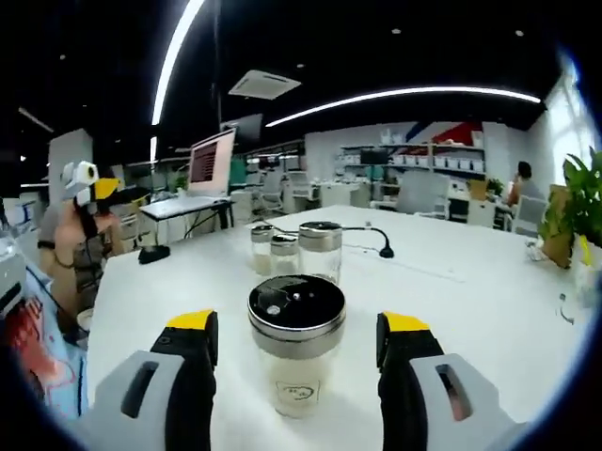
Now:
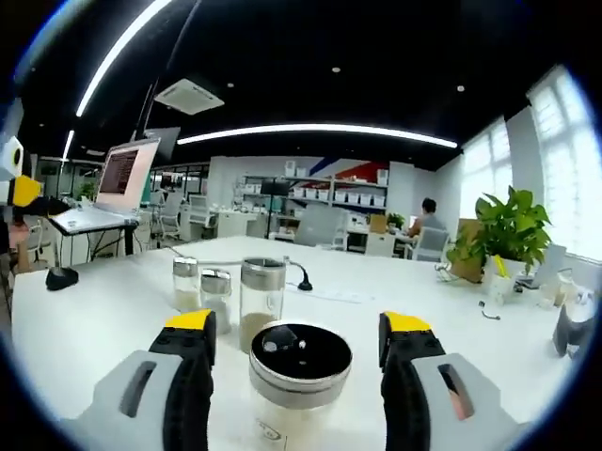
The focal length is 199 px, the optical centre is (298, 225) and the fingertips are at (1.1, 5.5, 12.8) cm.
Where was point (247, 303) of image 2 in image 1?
[308, 264]
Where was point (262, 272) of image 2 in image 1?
[317, 235]
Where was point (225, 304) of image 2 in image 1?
[292, 266]
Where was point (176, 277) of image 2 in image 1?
[253, 243]
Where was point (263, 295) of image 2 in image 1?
[324, 257]
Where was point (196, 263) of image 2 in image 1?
[272, 230]
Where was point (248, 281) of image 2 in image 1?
[305, 243]
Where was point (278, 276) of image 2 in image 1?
[333, 238]
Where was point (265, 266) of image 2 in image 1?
[320, 228]
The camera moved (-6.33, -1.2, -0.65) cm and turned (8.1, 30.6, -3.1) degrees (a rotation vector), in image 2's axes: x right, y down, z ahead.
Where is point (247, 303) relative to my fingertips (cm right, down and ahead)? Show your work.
In image 1: (308, 264)
Lens distortion: small
Corrected for the turn = (308, 264) rotated by (-8.1, -30.6, 3.1) degrees = (188, 300)
Parallax in x = 188 − 247 = -59 px
Pixels from centre = 188 − 298 = -110 px
Depth = (focal length × move right − pixels from centre × move ahead) ÷ parallax = (199 × (-6.33) − (-110) × (-0.65)) ÷ (-59) = (-1259.67 − 71.5) ÷ (-59) = -1331.17 ÷ (-59) = 22.6 cm
Right of the camera ≈ -6.2 cm
Down from the camera ≈ 9.7 cm
Offset = (right, down, depth) − fingertips = (-6.2, 9.7, 22.6) − (1.1, 5.5, 12.8) = (-7.3, 4.2, 9.8) cm
Between the fingers? no
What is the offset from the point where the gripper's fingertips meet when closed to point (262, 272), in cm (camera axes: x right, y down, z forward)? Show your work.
In image 1: (317, 235)
Lens distortion: small
Corrected for the turn = (317, 235) rotated by (-8.1, -30.6, 3.1) degrees = (202, 265)
Parallax in x = 202 − 262 = -60 px
Pixels from centre = 202 − 298 = -96 px
Depth = (focal length × move right − pixels from centre × move ahead) ÷ parallax = (199 × (-6.33) − (-96) × (-0.65)) ÷ (-60) = (-1259.67 − 62.4) ÷ (-60) = -1322.07 ÷ (-60) = 22.0 cm
Right of the camera ≈ -4.1 cm
Down from the camera ≈ 5.5 cm
Offset = (right, down, depth) − fingertips = (-4.1, 5.5, 22.0) − (1.1, 5.5, 12.8) = (-5.2, 0.0, 9.2) cm
Between the fingers? no
